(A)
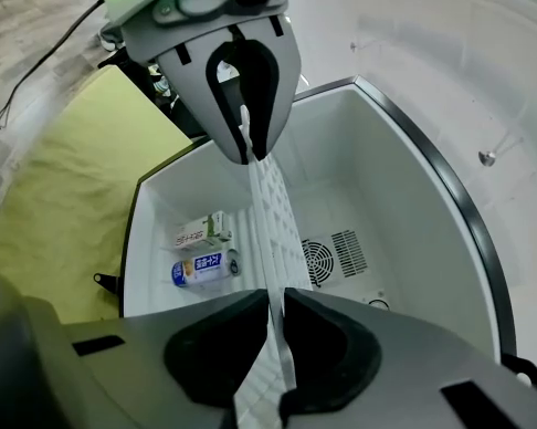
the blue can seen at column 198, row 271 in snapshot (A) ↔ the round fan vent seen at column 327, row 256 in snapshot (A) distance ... 23.9 cm
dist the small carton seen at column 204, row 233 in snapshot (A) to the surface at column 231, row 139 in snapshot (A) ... 23.0 cm
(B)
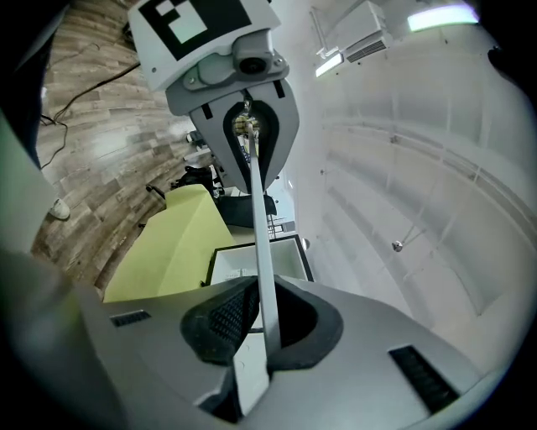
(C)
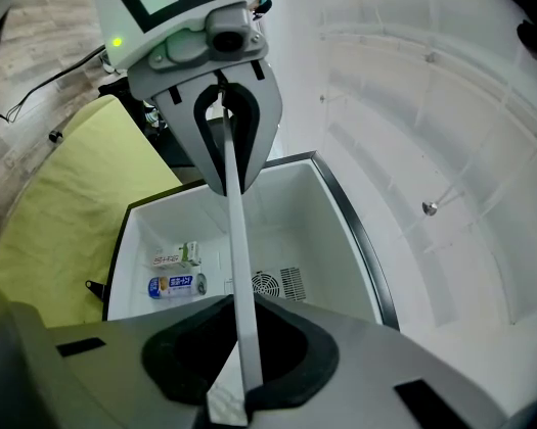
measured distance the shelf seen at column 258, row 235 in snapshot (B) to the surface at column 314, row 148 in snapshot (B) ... 446.2 cm
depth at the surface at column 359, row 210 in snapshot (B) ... 301.5 cm
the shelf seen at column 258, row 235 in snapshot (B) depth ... 10.0 cm
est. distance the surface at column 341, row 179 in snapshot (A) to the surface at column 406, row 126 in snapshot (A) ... 22.2 cm
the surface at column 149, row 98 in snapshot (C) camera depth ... 7.9 cm
